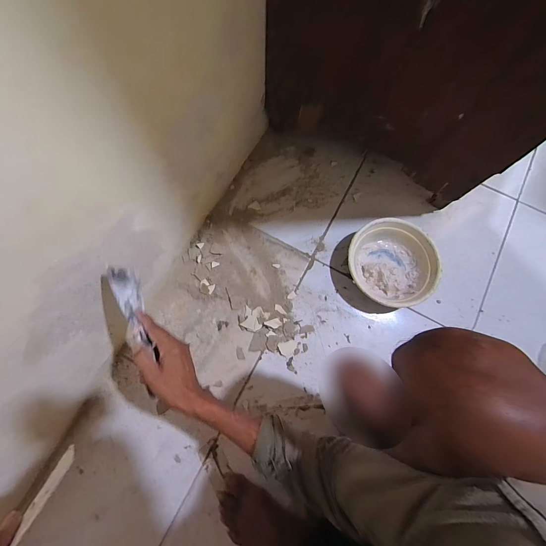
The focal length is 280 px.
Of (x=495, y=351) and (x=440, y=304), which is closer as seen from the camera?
(x=495, y=351)

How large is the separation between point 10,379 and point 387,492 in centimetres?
46.5

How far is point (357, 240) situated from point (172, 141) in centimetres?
42.2

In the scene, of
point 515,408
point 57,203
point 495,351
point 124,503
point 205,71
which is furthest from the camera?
point 124,503

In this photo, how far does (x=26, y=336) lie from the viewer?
0.347 metres

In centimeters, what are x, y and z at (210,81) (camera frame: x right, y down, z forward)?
(-10.3, -31.5, 45.6)

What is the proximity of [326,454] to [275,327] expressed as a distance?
292 mm

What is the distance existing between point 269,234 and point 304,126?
0.272 meters

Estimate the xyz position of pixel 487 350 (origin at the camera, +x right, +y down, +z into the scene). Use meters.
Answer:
(0.165, 0.060, 0.213)

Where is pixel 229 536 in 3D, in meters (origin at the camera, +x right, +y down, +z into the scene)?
(-0.082, 0.498, 0.525)

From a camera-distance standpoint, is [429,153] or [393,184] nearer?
[429,153]

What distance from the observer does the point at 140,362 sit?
38.2cm

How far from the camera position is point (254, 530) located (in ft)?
1.692

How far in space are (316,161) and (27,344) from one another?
703 millimetres

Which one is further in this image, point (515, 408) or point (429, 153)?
point (429, 153)

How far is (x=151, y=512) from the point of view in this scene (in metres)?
0.538

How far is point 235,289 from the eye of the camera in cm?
64.5

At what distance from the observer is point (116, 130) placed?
333 mm

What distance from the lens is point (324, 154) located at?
29.29 inches

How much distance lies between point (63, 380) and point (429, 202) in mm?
872

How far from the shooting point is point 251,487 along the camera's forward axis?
20.62 inches

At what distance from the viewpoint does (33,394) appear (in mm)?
418

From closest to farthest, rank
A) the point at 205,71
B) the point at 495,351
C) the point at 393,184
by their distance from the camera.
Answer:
the point at 495,351
the point at 205,71
the point at 393,184
